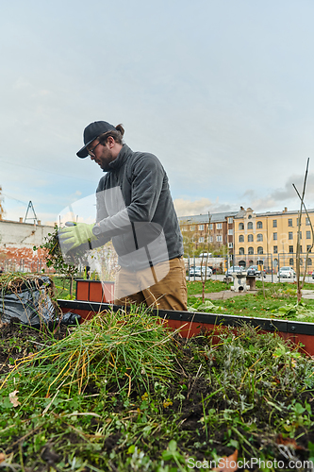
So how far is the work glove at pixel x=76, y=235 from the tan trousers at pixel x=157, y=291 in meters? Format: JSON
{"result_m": 0.50}
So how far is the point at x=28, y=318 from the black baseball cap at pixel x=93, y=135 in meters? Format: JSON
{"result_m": 1.00}
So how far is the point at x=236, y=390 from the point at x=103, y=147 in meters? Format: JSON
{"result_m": 1.42}
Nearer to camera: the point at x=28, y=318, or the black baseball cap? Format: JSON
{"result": "point at x=28, y=318"}
